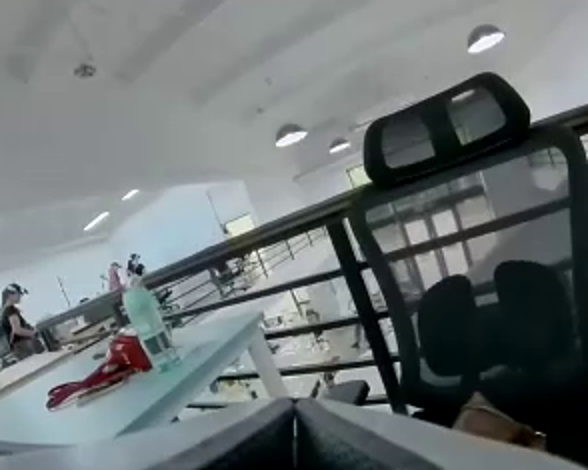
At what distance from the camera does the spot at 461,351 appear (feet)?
1.9 feet
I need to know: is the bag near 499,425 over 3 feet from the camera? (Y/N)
N
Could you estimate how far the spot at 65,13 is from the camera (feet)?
6.6 feet
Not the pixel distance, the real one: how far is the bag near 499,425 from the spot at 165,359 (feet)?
2.5 feet
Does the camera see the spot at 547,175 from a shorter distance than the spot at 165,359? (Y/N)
Y
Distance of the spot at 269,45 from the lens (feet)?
12.6 feet
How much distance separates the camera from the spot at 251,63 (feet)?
13.4 feet
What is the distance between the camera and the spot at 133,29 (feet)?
8.9 feet
